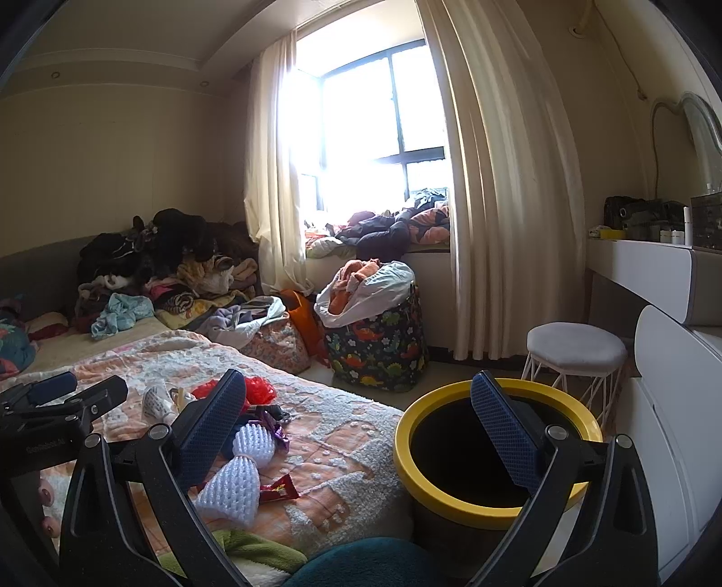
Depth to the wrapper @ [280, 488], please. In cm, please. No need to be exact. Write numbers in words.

twenty-three centimetres

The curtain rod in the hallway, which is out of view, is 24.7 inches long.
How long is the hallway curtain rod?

The hallway curtain rod is 24.7 inches long.

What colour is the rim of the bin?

Yellow

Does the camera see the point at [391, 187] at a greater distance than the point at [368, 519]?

yep

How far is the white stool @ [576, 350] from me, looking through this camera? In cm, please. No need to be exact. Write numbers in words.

fifty-eight centimetres

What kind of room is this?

A cluttered bedroom

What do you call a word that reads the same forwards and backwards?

A word that reads the same both ways is called a palindrome.

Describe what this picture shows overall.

A bright window with long pale curtains lights a cluttered room where clothes are heaped on the bed and the windowsill. Small items, including white foam netting and wrappers, lie on the patterned bedspread beside an open bin. Dark gripper fingers with blue pads reach in from the bottom of the view.

